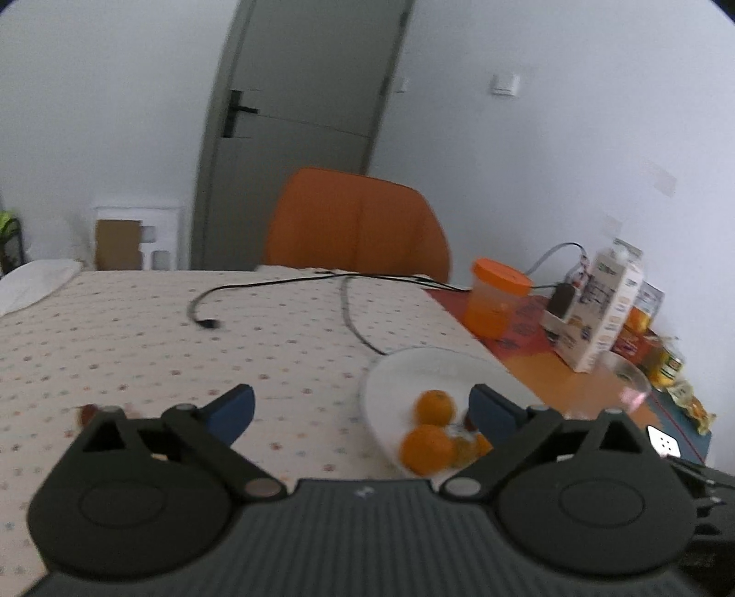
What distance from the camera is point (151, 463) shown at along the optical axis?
0.058 meters

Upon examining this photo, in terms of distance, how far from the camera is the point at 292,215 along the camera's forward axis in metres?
0.672

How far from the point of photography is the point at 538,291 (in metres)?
0.896

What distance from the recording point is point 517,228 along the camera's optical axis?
968 millimetres

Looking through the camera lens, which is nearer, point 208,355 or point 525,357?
point 208,355

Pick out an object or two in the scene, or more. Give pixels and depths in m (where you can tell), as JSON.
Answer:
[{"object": "plate", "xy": [441, 368], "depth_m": 0.360}, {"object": "black cable", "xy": [345, 299]}, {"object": "orange chair", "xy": [356, 225], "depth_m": 0.802}]

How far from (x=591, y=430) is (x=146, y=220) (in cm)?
171.7

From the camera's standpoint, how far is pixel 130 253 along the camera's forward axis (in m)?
1.330

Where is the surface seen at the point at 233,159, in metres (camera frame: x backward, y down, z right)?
(-1.416, -0.691, -0.614)

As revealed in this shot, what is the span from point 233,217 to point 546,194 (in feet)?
4.502

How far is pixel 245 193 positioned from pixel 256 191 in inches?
2.28

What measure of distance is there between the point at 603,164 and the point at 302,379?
89.8 centimetres

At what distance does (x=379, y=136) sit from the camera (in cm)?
164.4

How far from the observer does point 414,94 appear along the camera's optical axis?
4.503 feet

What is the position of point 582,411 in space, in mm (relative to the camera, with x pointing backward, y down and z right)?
(-332, 125, 260)

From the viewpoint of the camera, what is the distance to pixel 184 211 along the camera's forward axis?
4.702ft

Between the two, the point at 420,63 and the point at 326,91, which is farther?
the point at 326,91

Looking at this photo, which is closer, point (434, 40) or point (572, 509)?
point (572, 509)
